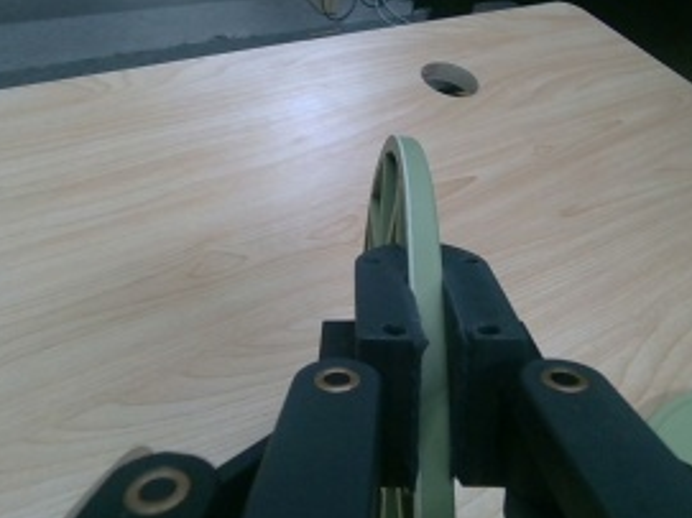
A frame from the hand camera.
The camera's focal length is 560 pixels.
Estimate the camera's range to the spot at pixel (154,261). No need to be exact.
Approximately 29 cm.

If I'm looking through this camera, how far away is the spot at pixel (519,19)? No need to be exact.
Approximately 56 cm.

Less than 10 cm from the camera: is that where the spot at pixel (269,312) is?
No.

how far away is the spot at pixel (427,465) from the camera in this shot
No need to be exact.
Approximately 8 cm.

Checking: how far is the spot at pixel (269,312) from the spot at pixel (218,108)? No need to be exact.
Approximately 17 cm.

